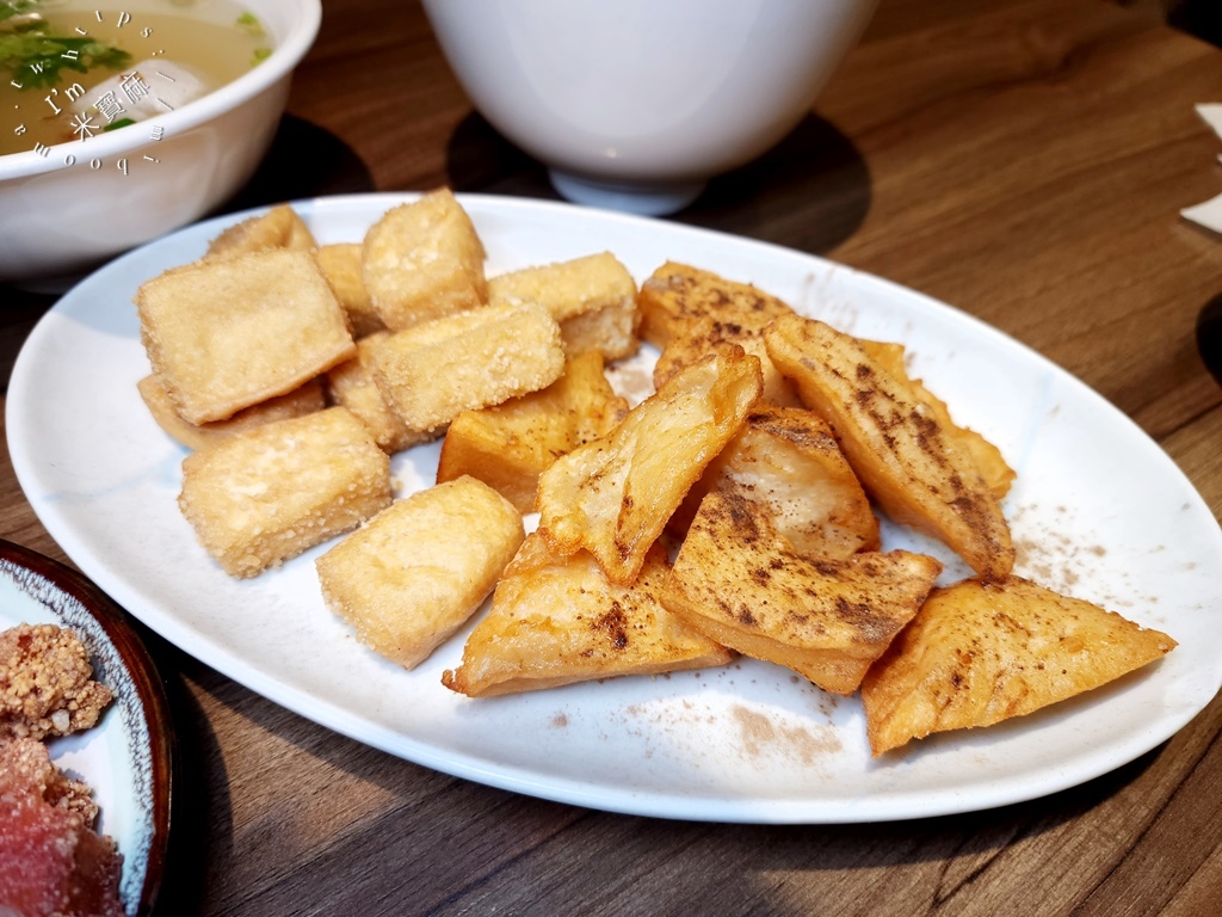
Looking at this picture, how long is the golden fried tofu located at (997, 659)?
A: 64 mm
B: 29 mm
A
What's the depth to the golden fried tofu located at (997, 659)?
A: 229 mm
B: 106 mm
A
